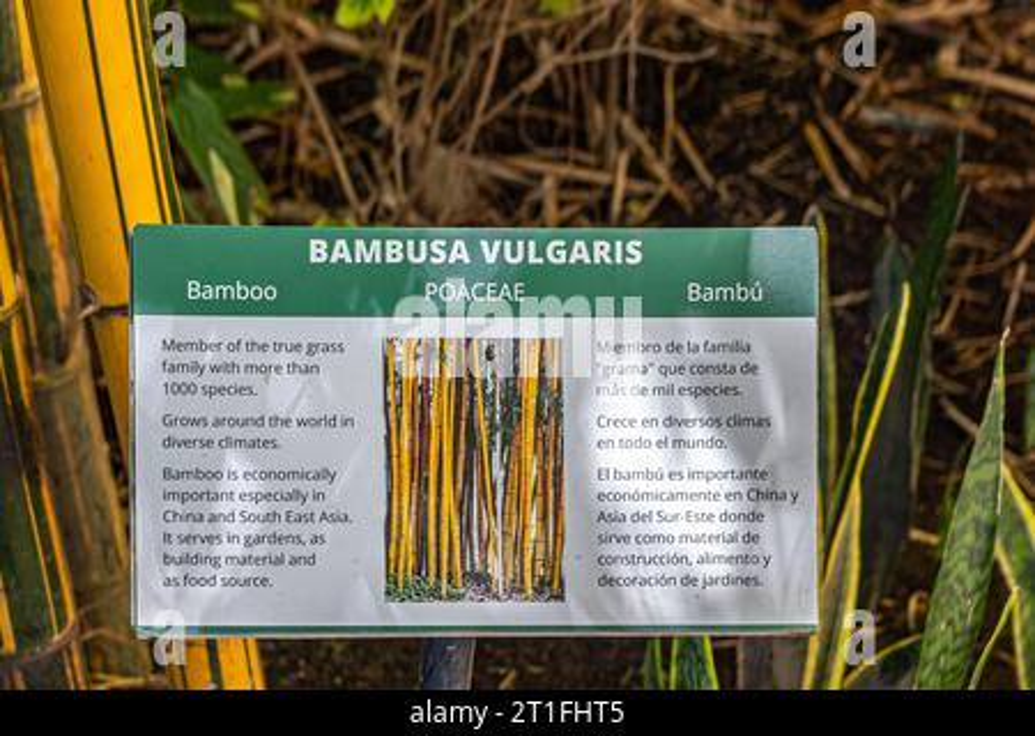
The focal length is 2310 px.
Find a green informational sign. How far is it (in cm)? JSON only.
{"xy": [474, 431], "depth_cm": 101.4}
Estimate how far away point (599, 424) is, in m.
1.017
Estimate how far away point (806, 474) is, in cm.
103.1
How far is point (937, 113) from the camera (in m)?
1.124
